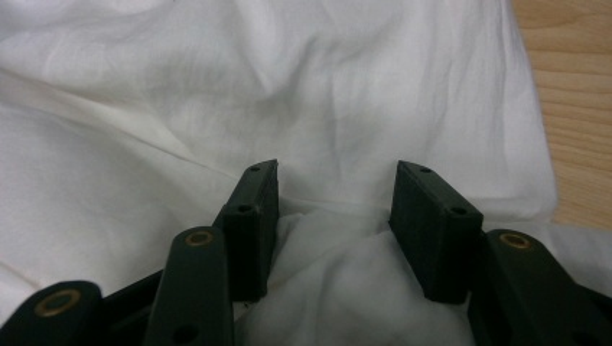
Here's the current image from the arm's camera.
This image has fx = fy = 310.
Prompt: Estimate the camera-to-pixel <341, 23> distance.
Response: Approximately 148 millimetres.

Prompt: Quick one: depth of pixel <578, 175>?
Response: Roughly 124 millimetres from the viewpoint.

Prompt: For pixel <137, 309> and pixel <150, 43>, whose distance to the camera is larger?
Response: Pixel <150, 43> is the farther one.

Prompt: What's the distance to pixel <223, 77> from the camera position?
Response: I'd say 135 millimetres.

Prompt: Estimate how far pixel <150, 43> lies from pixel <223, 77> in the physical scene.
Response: About 37 millimetres, straight-line.

